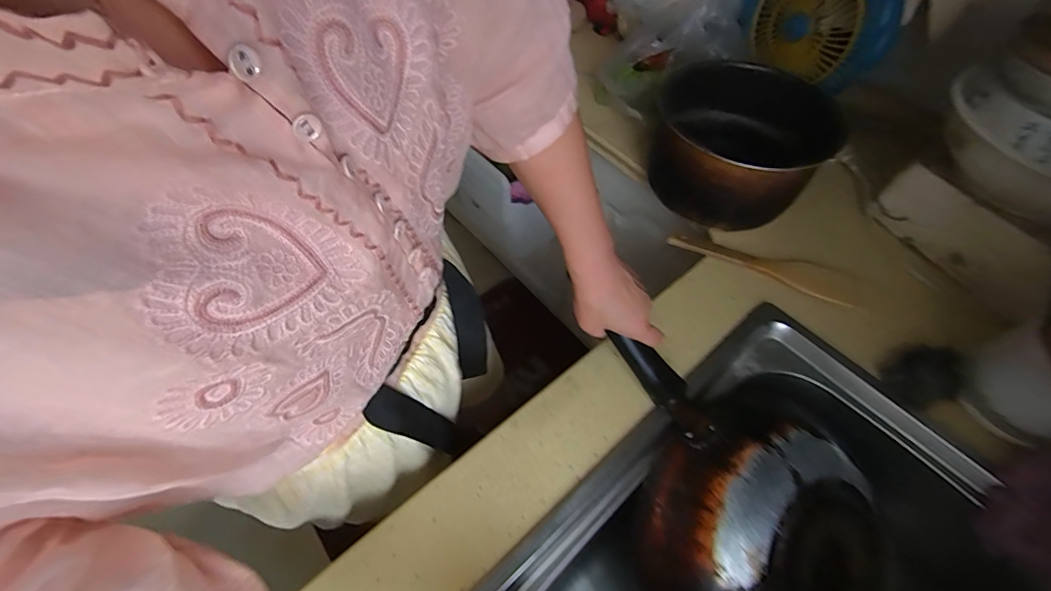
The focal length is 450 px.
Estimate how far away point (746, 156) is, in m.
0.583
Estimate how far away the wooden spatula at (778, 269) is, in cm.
59.8
